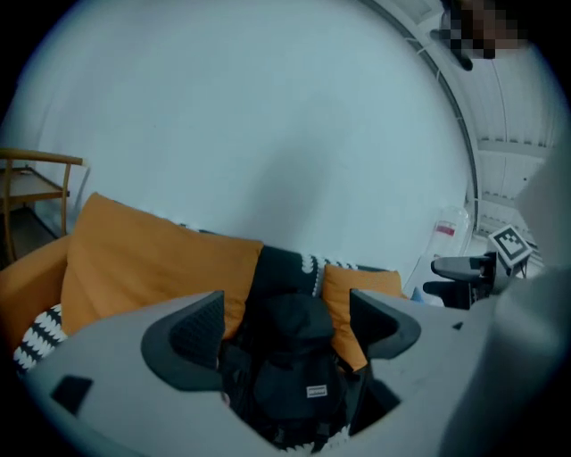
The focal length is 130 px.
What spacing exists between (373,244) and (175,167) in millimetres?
845

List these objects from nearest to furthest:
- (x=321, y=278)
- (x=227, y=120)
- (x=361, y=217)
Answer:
(x=227, y=120) < (x=321, y=278) < (x=361, y=217)

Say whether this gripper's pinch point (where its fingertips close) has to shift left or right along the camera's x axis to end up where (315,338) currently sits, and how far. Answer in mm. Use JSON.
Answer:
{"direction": "right", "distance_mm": 59}

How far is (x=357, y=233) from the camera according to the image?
54.7cm

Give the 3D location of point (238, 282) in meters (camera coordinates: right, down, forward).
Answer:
(-0.118, 0.132, 0.291)

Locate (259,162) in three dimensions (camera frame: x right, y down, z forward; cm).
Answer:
(-9.0, -19.2, 37.9)

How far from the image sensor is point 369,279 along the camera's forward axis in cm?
45.8

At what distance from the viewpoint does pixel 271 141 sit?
1.219 ft

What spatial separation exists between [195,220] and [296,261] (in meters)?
0.35

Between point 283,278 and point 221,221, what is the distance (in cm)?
26.3

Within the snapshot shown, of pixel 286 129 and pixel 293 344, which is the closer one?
pixel 293 344

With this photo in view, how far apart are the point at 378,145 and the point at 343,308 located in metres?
0.67

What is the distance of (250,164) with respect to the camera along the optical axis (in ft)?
1.22

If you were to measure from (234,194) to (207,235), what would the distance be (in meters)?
0.15

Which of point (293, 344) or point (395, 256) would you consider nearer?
point (293, 344)

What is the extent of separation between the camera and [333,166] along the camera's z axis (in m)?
0.44

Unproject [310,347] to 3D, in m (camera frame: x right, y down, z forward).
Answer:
(0.056, 0.322, 0.282)

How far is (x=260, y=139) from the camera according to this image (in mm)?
361

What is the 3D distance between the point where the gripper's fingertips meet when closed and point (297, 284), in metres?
0.34

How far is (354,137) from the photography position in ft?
1.43

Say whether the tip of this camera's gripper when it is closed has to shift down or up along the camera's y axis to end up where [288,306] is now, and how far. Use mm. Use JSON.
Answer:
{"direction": "down", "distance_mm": 154}

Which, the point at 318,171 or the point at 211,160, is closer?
the point at 211,160

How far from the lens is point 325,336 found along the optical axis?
297mm

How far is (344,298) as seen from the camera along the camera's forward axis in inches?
15.43

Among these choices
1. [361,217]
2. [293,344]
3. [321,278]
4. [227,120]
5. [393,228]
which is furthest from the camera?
[393,228]

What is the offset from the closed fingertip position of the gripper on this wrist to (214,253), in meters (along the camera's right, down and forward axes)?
(-0.173, 0.008, 0.163)

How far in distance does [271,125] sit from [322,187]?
0.26 metres
